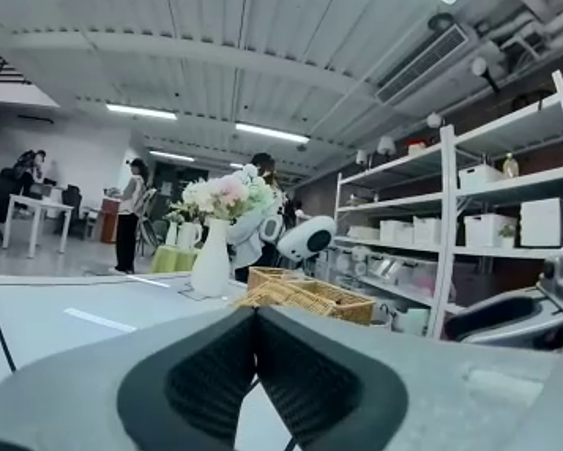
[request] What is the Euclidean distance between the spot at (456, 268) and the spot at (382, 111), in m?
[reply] 2.579 m
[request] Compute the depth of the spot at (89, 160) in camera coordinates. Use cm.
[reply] 401.6 cm
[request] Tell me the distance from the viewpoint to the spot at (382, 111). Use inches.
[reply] 127.2 in
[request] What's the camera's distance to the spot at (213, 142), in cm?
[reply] 526.1 cm
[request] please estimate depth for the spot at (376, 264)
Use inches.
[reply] 103.0 in
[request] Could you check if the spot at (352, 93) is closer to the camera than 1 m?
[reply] No
